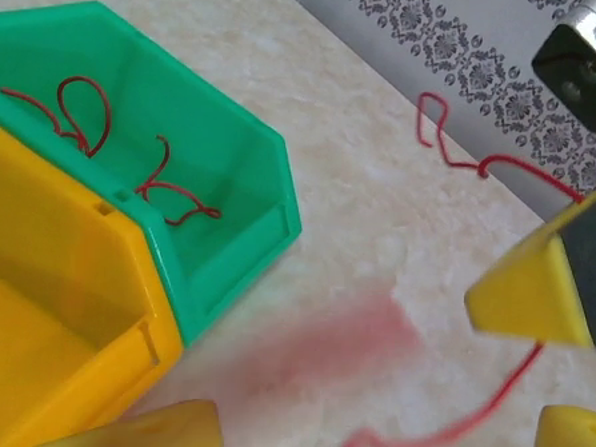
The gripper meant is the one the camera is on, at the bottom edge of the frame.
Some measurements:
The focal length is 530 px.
**Question:** Estimate how much forward motion is left before the fingertips draw even with the yellow bin at (68, 332).
**Answer:** 5.2 in.

**Question:** To center the gripper on the yellow bin at (68, 332), go left or right?
**Answer:** Going by the photo, left.

